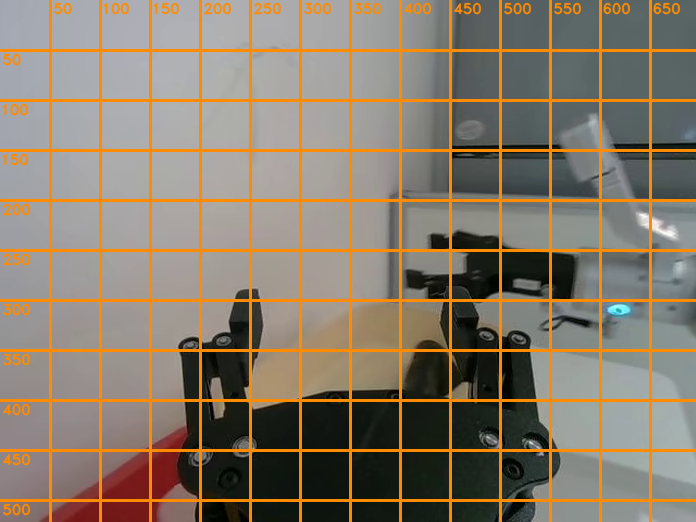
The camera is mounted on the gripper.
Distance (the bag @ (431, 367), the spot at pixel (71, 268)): 41.4 centimetres.
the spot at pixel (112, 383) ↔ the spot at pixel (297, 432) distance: 38.6 centimetres.
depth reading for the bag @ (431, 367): 55.5 centimetres.
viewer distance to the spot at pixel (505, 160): 103.8 centimetres.
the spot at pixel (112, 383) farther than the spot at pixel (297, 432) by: 31.1 centimetres.
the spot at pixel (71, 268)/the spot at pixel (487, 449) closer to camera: The spot at pixel (487, 449).
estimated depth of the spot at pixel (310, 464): 9.6 centimetres.
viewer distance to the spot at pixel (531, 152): 100.6 centimetres.
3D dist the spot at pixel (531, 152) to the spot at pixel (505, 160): 6.1 centimetres.
